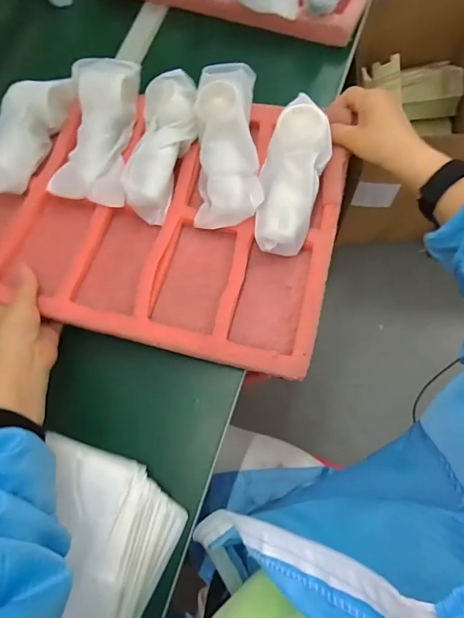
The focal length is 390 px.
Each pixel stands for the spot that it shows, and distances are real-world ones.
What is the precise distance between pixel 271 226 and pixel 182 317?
145mm

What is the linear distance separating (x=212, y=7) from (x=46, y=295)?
48.4 cm

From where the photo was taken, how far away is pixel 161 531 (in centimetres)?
38.8

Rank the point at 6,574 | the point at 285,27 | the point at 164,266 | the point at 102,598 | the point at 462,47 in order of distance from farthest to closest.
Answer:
the point at 462,47 → the point at 285,27 → the point at 164,266 → the point at 102,598 → the point at 6,574

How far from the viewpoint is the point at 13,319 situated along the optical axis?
38.6 cm

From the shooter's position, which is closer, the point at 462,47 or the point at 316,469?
the point at 316,469

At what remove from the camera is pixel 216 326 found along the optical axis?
16.96 inches

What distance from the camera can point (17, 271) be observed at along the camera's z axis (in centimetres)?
45.1

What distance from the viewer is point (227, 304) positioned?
0.444 m

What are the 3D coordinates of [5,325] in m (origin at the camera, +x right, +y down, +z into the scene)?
(-0.219, 0.016, 0.379)

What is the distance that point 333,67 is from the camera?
563mm

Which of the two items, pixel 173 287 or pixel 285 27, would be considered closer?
pixel 173 287

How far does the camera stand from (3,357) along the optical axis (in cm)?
36.3

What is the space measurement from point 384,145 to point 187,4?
397mm

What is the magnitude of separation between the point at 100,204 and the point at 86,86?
0.150 metres

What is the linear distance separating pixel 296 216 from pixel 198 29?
39.7 centimetres

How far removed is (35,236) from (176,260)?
17.7 cm

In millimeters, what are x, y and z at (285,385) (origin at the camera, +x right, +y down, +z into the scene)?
(160, 228, 1175)

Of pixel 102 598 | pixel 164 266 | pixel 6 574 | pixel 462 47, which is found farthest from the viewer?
pixel 462 47

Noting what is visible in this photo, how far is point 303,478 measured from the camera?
0.556m

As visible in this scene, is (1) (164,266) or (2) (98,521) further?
(1) (164,266)

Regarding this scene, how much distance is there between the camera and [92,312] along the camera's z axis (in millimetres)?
435

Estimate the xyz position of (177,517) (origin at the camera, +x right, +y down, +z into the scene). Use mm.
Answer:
(-55, 212, 398)
